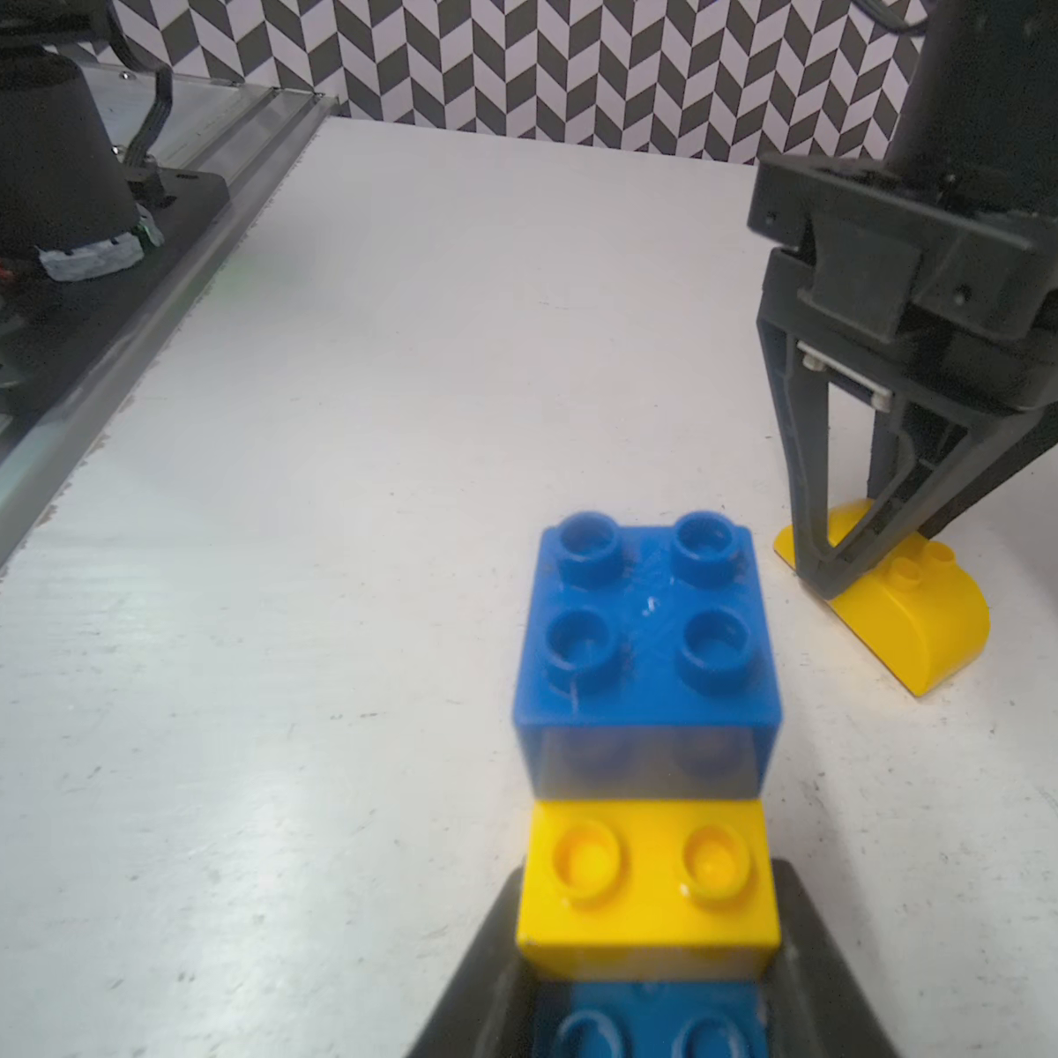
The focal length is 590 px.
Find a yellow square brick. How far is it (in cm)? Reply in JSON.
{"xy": [649, 883], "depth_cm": 6.4}
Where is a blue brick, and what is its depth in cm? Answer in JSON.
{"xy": [596, 1019], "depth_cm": 6.4}
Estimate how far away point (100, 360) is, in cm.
20.9
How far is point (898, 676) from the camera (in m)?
0.16
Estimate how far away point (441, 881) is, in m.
0.12
